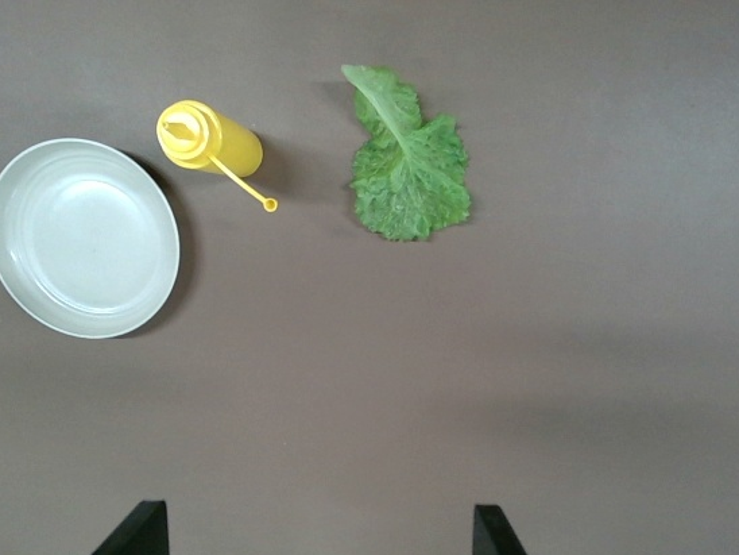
Prompt: Does the lettuce sit sideways between the bottle near (211, 138) and the image's right edge?
Response: Yes

Prompt: A robot computes the horizontal offset from the lettuce to the bottle near (211, 138) in image pixels, with x increasing rightward. Is that offset negative or positive?
Response: Negative

